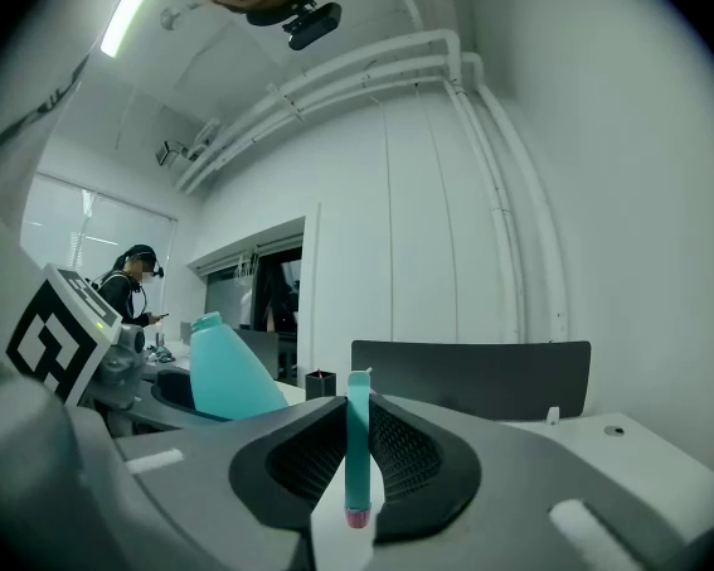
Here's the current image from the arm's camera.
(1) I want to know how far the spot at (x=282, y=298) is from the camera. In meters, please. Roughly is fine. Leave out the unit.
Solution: 1.8
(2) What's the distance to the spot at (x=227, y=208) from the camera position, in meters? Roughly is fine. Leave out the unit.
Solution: 1.9
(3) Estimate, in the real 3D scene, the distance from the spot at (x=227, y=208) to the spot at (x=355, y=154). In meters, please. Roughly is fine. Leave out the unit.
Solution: 1.6
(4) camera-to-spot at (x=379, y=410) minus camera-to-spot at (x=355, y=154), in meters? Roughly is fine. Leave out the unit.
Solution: -1.1
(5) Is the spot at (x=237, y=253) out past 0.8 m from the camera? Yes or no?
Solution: Yes
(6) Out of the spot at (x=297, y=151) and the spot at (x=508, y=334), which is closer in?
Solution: spot at (x=508, y=334)
